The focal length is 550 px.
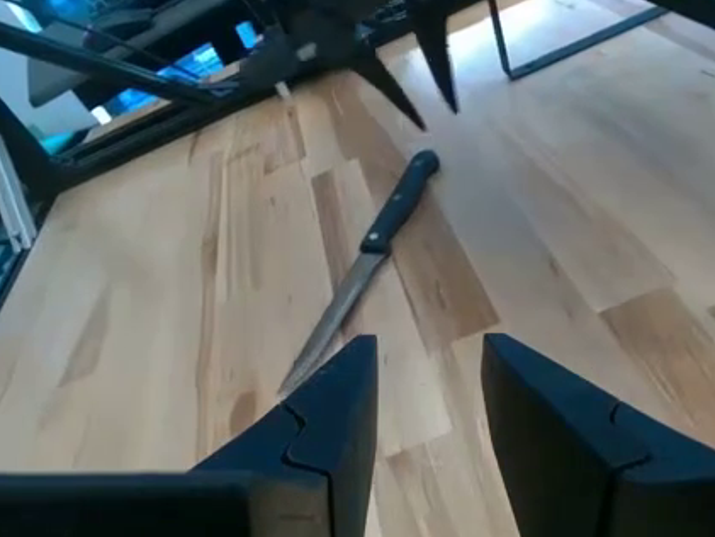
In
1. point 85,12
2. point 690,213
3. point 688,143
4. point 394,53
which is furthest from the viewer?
point 85,12

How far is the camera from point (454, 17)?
61.5cm

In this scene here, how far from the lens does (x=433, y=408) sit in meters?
0.272

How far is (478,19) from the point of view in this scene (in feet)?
1.926

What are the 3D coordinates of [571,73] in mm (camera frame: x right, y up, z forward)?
(176, 160, 440)

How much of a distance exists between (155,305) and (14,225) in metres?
0.291

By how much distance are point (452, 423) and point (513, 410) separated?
185 millimetres

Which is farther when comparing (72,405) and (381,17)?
(381,17)

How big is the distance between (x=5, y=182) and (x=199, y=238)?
0.968 feet

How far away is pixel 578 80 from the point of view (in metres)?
0.431

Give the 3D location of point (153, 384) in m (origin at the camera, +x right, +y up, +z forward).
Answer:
(-0.132, -0.075, 0.367)

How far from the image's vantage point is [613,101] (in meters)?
0.393

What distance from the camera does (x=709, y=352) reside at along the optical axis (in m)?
0.236

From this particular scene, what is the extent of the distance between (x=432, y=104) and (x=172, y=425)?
13.27 inches

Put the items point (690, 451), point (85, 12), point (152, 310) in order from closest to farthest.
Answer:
point (690, 451) < point (152, 310) < point (85, 12)

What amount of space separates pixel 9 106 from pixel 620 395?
0.673m

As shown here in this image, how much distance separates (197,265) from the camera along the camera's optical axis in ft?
1.470

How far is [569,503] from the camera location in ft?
0.221

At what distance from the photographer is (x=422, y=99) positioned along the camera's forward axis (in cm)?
50.7

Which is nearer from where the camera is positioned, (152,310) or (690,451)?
(690,451)

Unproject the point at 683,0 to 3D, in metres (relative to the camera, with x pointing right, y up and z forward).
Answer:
(0.122, 0.100, 0.196)

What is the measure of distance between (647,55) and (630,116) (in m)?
0.084

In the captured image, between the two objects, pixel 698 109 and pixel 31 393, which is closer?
pixel 698 109
